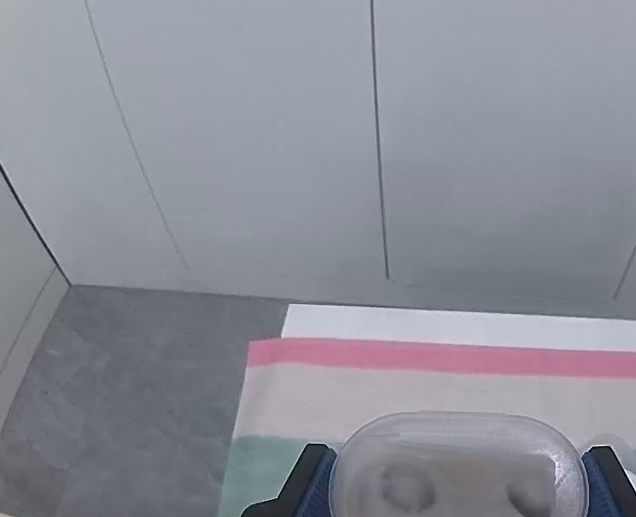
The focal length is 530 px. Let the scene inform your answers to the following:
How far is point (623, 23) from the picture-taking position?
21.22 inches

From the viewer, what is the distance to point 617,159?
68.5 cm

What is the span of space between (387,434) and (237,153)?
79.9 centimetres

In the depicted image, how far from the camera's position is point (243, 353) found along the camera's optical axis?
1.061 m

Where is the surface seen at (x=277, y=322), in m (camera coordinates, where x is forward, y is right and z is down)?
(1.100, -0.086, 0.132)

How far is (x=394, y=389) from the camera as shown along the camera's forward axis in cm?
47.3

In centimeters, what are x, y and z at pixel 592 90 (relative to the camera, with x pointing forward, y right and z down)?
(62.3, 35.8, -24.2)

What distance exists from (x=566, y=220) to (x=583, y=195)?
0.060m

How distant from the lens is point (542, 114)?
676 mm

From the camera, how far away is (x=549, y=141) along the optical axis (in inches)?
27.69

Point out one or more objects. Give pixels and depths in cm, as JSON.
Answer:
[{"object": "grey floor", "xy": [116, 405], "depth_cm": 103.0}, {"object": "frosted oval plastic case", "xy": [456, 493], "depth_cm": 10.7}]

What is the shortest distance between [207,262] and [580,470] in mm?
1051

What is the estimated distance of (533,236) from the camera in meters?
0.842

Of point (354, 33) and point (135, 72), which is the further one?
point (135, 72)

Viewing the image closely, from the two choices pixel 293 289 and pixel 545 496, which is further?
pixel 293 289

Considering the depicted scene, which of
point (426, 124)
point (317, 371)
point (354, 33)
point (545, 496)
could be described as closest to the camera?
point (545, 496)

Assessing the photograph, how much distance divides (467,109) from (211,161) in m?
0.438

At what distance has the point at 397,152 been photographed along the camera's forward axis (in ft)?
2.605
